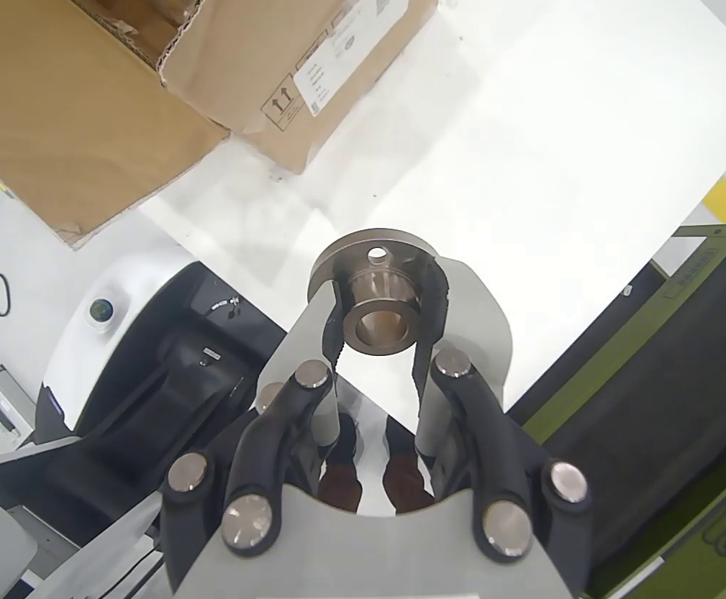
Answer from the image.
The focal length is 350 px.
Please determine how far apart pixel 381,18 and the open corrugated cardboard box at 340,44 are.

5.3 centimeters

Estimate the distance from the camera to the glossy white tabletop at 549,123.

35.4 centimeters

Can you tell how far pixel 531,239 is from the camera?

37.7 centimeters

quick q: pixel 381,18 under 11 centimeters from the cam? Yes or no?

No

